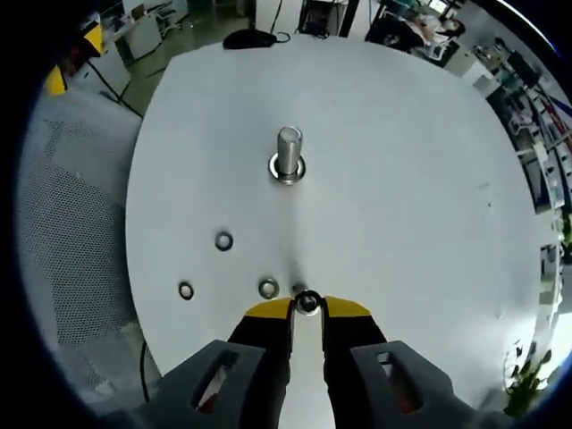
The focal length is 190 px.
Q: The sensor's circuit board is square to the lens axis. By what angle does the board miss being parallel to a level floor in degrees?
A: 14°
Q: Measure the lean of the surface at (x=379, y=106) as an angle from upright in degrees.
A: 90°
